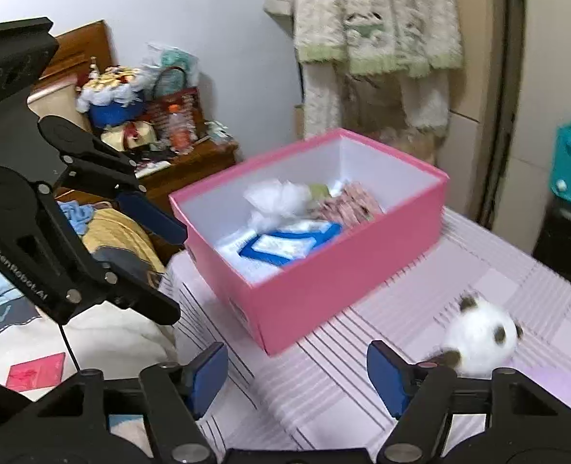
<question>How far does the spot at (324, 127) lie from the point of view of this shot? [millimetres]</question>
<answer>around 1086 millimetres</answer>
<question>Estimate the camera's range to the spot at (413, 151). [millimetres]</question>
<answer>around 1199 millimetres</answer>
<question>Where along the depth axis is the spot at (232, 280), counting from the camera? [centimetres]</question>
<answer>around 32.0 centimetres</answer>
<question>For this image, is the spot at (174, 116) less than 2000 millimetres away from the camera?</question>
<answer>yes</answer>
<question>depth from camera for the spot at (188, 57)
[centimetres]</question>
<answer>around 120.7 centimetres</answer>
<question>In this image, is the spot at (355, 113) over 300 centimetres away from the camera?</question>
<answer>no</answer>
